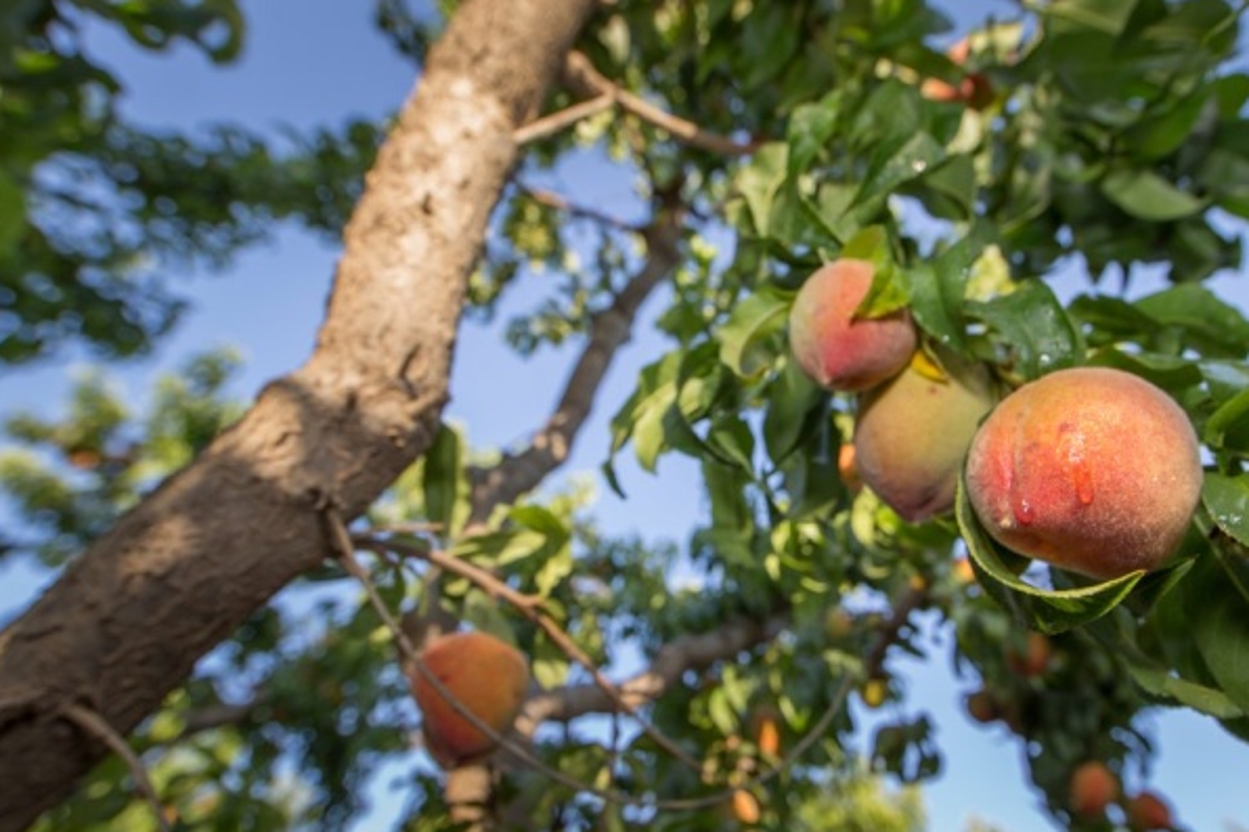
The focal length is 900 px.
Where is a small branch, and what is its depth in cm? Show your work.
Location: (579, 380)
Edge pixels: (487, 518), (680, 221)
Size in pixels = √((680 − 487)² + (518 − 221)²) = 354 px
Physical size ≈ 32.4 cm
Distance from the camera = focal length × physical size / size in pixels = 900 × 32.4 / 354 = 82.4 cm
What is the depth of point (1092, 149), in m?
0.510
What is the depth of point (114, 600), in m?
0.338
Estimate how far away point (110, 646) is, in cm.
33.6
